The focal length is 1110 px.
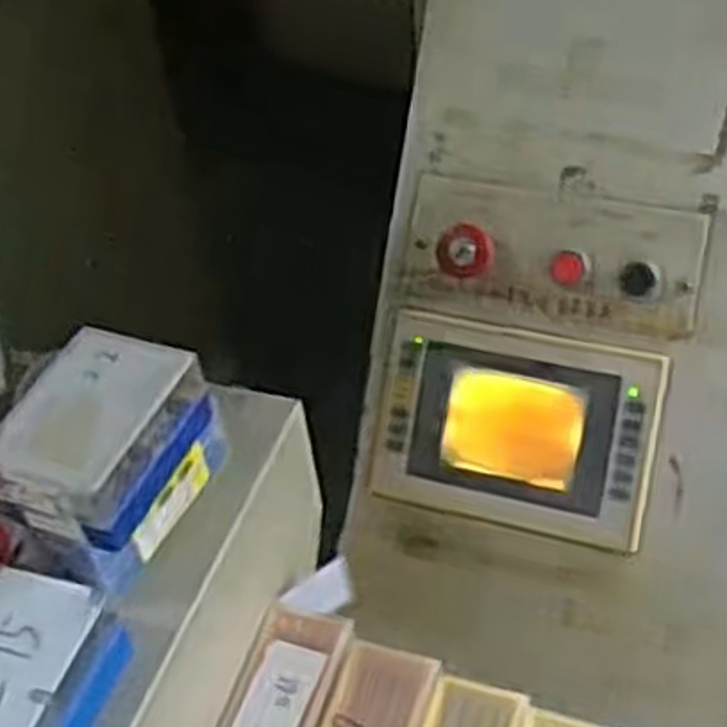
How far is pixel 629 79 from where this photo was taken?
0.747 meters

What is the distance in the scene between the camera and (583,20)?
755mm

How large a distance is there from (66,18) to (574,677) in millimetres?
1044

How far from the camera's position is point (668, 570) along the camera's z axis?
759 millimetres

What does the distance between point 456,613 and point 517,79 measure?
37.9 cm

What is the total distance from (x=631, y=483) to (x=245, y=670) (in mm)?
283

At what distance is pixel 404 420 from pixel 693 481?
0.673ft

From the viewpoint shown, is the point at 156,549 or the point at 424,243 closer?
the point at 156,549

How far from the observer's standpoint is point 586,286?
0.755m

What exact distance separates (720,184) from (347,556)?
0.367 metres

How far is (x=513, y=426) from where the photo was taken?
78.3 centimetres

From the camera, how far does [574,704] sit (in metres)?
0.784

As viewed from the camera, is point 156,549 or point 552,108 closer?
point 156,549

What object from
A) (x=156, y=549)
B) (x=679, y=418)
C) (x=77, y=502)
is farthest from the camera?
(x=679, y=418)

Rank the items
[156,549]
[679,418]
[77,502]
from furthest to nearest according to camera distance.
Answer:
1. [679,418]
2. [156,549]
3. [77,502]

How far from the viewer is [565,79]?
76.6cm

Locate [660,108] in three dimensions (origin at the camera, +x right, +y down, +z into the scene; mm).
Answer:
(202, -174, 742)

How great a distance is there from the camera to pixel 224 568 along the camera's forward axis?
682 millimetres

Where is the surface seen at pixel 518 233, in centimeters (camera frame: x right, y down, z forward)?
(10.8, -9.1, 76.9)

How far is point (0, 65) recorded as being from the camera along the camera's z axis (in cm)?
133.5

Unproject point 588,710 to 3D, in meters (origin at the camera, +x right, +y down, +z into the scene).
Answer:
(0.156, 0.239, 0.780)

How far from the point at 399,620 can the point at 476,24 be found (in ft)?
1.403

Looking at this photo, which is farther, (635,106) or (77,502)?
(635,106)
